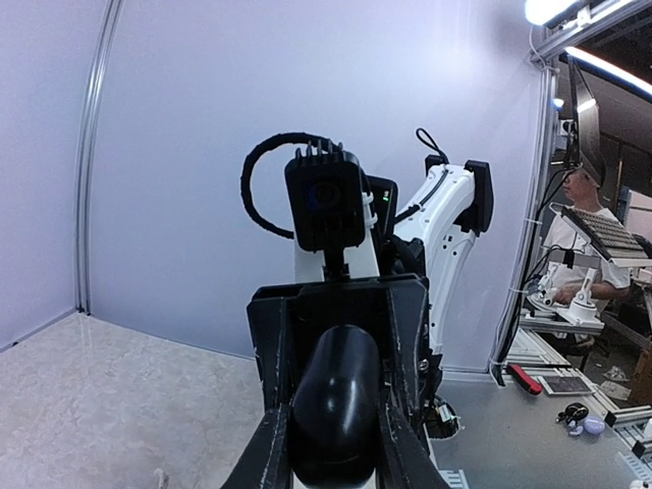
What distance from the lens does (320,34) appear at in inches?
25.54

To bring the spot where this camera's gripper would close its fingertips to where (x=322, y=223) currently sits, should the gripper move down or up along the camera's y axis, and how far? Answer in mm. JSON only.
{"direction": "up", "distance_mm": 61}

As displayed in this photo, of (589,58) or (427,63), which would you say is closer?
(427,63)

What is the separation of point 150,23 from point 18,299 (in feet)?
2.233

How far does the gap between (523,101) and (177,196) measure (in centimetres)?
76.8

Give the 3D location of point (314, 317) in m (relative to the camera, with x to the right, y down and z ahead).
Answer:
(-0.007, 0.039, 0.194)

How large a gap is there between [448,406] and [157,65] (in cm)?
92.8

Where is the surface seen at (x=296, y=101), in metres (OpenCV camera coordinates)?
(-0.060, -0.286, 0.678)

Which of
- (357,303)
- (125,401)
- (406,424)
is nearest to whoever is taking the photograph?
(406,424)

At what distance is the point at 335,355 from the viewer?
10.2cm

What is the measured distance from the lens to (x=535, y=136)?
0.655 metres

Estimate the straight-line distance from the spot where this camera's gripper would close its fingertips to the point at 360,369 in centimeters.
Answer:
1.8

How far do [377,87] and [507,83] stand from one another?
0.927 feet

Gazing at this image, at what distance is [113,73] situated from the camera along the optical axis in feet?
2.253

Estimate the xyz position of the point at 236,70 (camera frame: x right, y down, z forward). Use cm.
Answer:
(-18.8, -36.2, 67.3)

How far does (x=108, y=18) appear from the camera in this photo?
0.642 m

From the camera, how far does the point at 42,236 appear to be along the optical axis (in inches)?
24.44

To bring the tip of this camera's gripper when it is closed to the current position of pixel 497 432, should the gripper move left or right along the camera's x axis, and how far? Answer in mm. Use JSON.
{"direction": "right", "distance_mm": 297}

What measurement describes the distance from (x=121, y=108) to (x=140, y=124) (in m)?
0.072

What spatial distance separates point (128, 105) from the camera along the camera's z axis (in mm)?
699

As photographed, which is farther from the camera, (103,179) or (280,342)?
(103,179)

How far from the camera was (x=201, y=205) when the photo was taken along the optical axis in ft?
2.390

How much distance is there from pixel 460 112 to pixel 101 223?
0.849m

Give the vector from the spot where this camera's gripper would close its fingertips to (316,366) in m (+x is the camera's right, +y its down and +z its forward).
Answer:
(-0.004, -0.016, 0.004)

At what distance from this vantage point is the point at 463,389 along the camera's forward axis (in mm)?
670

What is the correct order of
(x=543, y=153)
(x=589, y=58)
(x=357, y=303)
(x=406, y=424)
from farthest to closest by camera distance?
1. (x=589, y=58)
2. (x=543, y=153)
3. (x=357, y=303)
4. (x=406, y=424)
